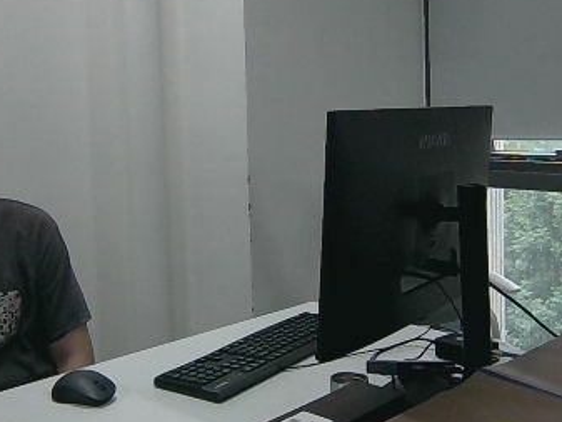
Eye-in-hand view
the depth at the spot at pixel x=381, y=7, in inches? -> Roughly 106.4 in.
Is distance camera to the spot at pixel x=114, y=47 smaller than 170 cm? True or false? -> false
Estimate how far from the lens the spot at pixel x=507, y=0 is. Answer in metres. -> I'd say 2.690 m.
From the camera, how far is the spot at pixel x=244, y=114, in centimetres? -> 228.6 cm or so.
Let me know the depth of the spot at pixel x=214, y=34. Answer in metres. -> Depth: 2.326 m.
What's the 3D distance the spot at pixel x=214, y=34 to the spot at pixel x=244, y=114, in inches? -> They're about 10.6 in apart.
